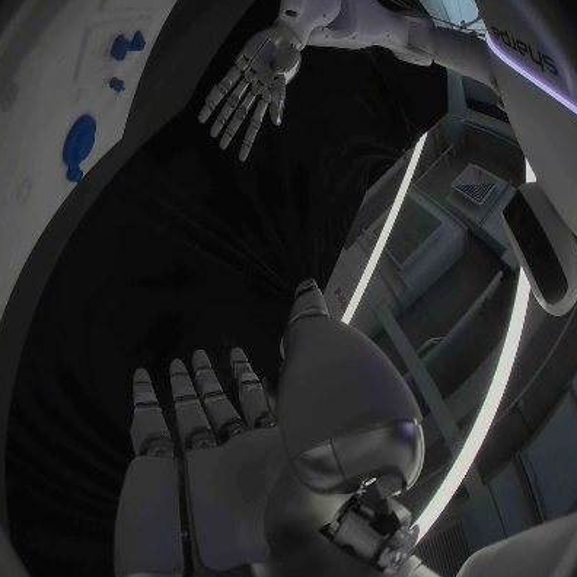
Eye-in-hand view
distance from camera to the spot at (429,233): 6.3 feet
the spot at (405,139) depth: 3.7 feet
dist the spot at (417,235) to the spot at (398,108): 4.5 feet
